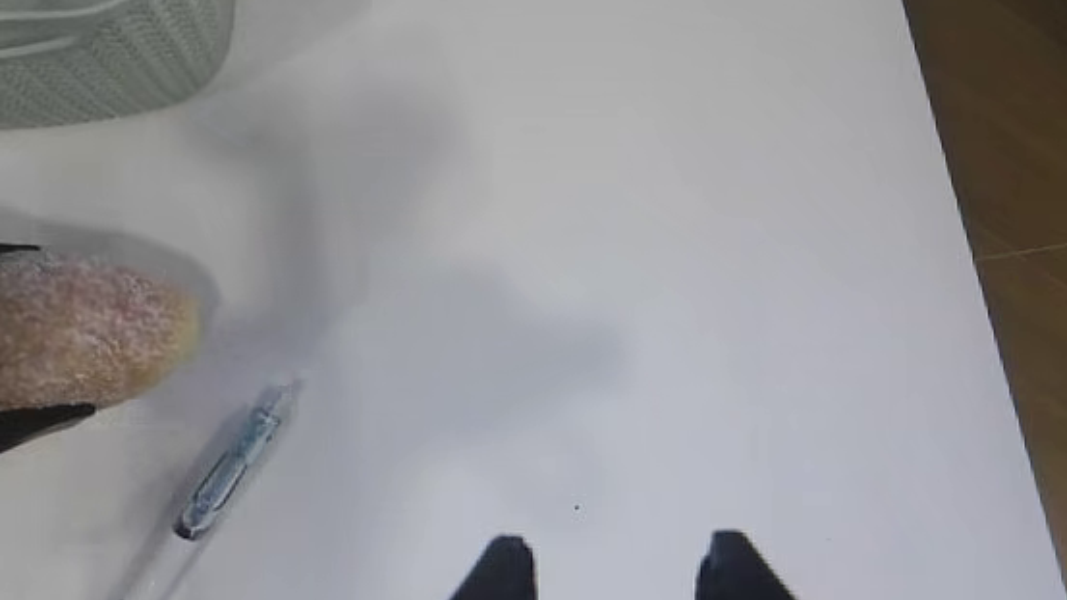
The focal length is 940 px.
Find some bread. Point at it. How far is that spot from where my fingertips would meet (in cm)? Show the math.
Where the fingertips would meet: at (612, 560), depth ≈ 12.1 cm
Bread: at (91, 330), depth ≈ 32.1 cm
Forward = object depth - fingertip depth = 32.1 - 12.1 = 20.0 cm
Right of the fingertips ≈ -17.7 cm
Down from the fingertips ≈ -3.6 cm
Total distance = sqrt(forward^2 + right^2 + down^2) = sqrt(20.0^2 + (-17.7)^2 + (-3.6)^2) = 26.9 cm
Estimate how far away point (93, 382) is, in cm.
32.1
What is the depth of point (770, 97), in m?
0.424
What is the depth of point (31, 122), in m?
0.377
